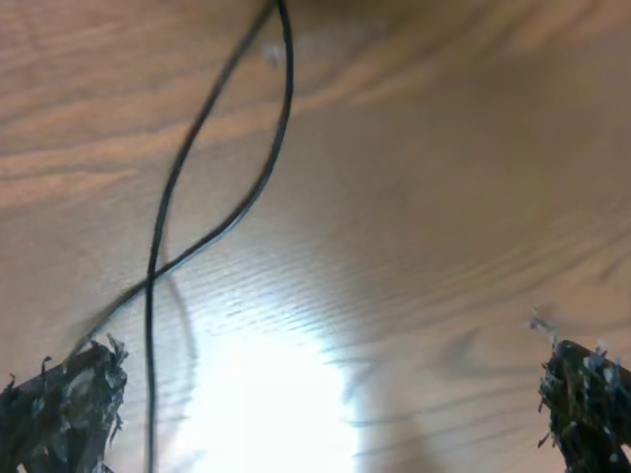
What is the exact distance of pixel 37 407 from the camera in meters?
0.076

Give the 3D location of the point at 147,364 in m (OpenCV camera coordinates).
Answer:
(-0.115, 0.088, 0.296)

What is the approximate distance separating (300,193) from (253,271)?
0.062 meters

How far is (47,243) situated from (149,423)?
0.142m

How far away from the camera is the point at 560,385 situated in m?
0.083

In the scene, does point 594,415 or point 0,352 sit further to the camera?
point 0,352

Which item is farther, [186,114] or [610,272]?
[610,272]

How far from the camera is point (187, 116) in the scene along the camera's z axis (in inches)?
10.61

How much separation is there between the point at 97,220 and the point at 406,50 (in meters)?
0.228

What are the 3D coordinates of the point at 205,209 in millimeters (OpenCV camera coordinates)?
(-72, -18, 281)

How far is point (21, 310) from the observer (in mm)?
281

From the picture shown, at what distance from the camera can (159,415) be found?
303 millimetres

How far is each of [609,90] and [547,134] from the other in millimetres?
54

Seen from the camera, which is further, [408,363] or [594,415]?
[408,363]

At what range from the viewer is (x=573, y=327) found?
322 mm

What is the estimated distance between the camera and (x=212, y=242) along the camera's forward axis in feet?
0.936

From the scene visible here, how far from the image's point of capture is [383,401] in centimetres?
31.8
